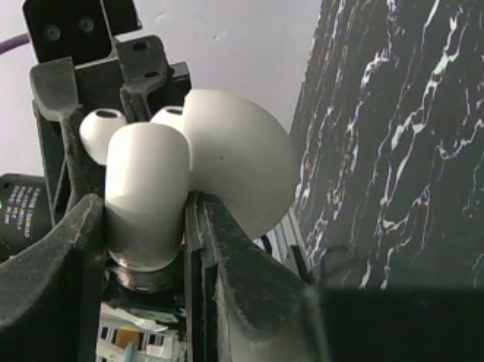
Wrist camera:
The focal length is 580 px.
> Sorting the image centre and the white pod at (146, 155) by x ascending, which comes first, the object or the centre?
the object
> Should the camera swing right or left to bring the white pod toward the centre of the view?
left
